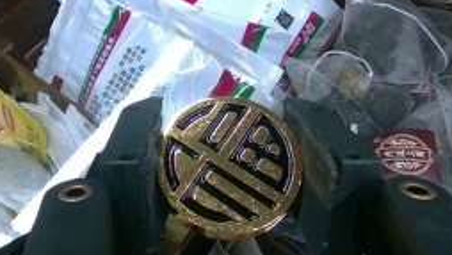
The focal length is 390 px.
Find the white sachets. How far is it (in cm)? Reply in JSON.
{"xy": [175, 27], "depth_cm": 14.5}
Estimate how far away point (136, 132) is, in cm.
9.0
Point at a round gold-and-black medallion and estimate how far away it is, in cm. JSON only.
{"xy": [228, 170], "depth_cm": 9.3}
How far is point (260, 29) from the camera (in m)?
0.143
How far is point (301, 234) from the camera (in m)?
0.109
